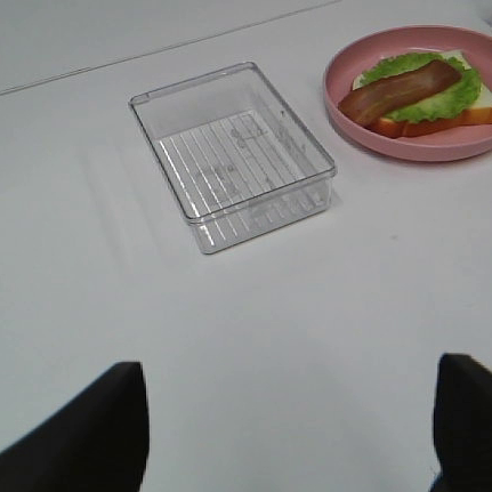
the tray @ 247,170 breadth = 0.137 meters
the bacon strip @ 388,94 long side = 0.118 meters
est. distance the bacon strip @ 388,94 to the tray @ 247,170 = 0.157 meters
